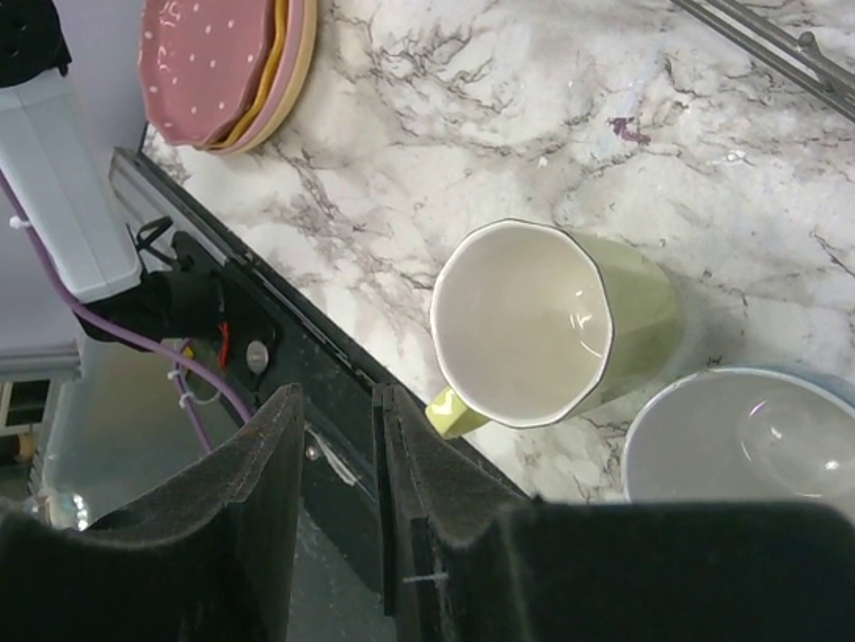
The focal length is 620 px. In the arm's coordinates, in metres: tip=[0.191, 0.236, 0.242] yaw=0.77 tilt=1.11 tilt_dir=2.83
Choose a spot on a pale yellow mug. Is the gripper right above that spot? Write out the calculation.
Pale yellow mug: pixel (554, 321)
Where the gripper would land: (669, 364)
Error right in the image ≈ -0.055 m
Error up in the image ≈ 0.024 m
Image right, in the arm's axes = (cos(yaw), sin(yaw)) = (cos(0.77), sin(0.77)) = (0.718, 0.696)
Image up, in the arm's axes = (-sin(yaw), cos(yaw)) = (-0.696, 0.718)
Move = error right × image right + error up × image up = -0.055 × (0.718, 0.696) + 0.024 × (-0.696, 0.718) = (-0.056, -0.021) m
New position = tip + move = (0.191, 0.236) + (-0.056, -0.021) = (0.135, 0.215) m
Length of the move = √((-0.056)² + (-0.021)²) = 0.060 m
Lined up (within 0.02 m)? 0.060 ≥ 0.02, so no
